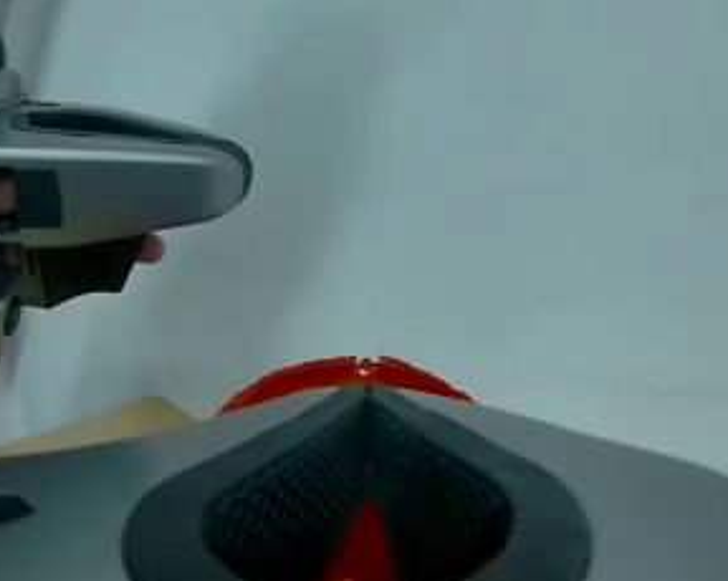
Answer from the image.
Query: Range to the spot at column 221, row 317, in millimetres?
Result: 487 mm
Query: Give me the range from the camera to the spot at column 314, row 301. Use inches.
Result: 16.9 in
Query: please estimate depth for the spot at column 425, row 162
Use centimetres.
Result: 35.9 cm
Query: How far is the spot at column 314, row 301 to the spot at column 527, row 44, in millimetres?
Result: 351 mm
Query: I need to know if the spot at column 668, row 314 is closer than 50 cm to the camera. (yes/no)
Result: Yes
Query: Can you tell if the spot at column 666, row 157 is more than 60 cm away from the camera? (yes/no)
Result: No
